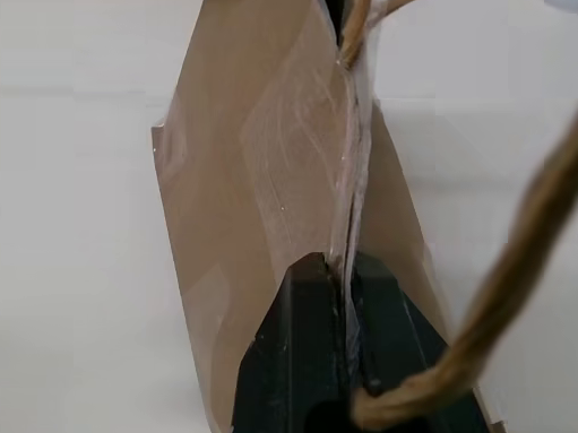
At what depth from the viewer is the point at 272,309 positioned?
7.3cm

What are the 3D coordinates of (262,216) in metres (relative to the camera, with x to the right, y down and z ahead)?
(-0.008, 0.000, 0.130)

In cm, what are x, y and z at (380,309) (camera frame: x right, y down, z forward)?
(1.4, 1.4, 7.0)

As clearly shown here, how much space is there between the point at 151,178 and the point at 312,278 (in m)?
0.185

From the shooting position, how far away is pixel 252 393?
62 millimetres

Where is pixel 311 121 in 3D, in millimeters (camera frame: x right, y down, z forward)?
(5, -22, 103)

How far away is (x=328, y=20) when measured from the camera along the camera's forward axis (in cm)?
8.9

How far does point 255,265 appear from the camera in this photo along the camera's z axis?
0.434 ft

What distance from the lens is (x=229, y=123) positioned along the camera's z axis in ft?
0.496

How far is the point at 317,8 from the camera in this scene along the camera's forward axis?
9.2 centimetres

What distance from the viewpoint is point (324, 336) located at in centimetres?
6.6

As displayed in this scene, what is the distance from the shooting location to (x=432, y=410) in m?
0.060

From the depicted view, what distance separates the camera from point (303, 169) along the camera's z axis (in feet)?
0.359
